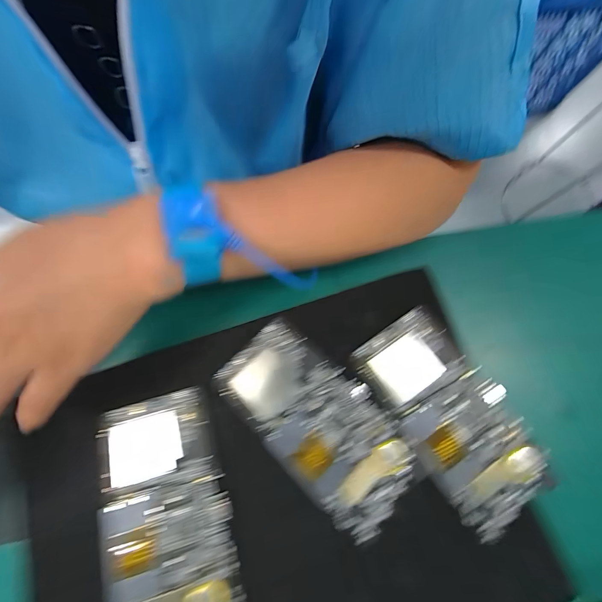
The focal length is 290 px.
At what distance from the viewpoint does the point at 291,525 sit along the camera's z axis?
0.20 meters

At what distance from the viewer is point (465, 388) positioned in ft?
0.74

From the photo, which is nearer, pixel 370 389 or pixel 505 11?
pixel 505 11

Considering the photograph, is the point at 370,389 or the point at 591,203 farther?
the point at 591,203

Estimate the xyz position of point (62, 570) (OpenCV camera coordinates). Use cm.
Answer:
(-16.6, 18.7, 20.0)

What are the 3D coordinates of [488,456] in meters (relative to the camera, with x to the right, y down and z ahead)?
(0.138, 0.115, 0.211)

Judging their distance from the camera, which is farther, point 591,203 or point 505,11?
point 591,203

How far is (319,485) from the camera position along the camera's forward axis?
0.20 m

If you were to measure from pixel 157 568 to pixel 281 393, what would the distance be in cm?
13.4

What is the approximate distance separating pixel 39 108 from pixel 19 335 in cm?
12.6

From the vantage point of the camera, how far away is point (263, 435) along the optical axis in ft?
0.69

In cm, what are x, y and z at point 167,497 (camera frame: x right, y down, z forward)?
(-9.2, 13.6, 19.9)

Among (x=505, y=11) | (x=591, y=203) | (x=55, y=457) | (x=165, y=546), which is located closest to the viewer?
(x=505, y=11)

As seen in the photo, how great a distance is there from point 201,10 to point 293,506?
30.2 centimetres

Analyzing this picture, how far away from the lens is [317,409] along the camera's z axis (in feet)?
0.71

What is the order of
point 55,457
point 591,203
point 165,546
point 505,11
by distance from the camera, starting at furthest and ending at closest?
point 591,203 > point 55,457 > point 165,546 > point 505,11

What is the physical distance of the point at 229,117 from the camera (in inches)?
7.19

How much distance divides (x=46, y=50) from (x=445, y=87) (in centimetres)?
18.1

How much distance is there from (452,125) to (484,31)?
3.9 centimetres

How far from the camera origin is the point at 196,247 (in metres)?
0.15

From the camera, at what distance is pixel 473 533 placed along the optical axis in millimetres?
197

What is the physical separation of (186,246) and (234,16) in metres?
0.12

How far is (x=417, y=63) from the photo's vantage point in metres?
0.14
